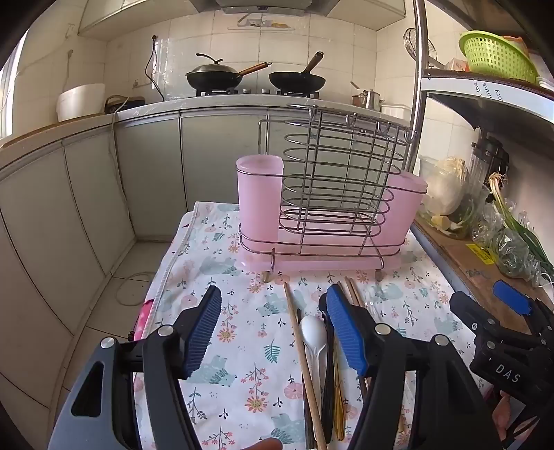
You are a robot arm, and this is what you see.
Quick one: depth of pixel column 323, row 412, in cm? 15.0 cm
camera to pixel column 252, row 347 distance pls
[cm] 22.4 cm
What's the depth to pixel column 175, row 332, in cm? 7.1 cm
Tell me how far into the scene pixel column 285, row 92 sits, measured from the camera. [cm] 98.7 cm
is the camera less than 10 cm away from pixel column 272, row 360 Nope
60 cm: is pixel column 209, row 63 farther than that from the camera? Yep
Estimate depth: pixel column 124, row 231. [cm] 97.1 cm
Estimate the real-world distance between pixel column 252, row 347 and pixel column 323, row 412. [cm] 11.3 cm
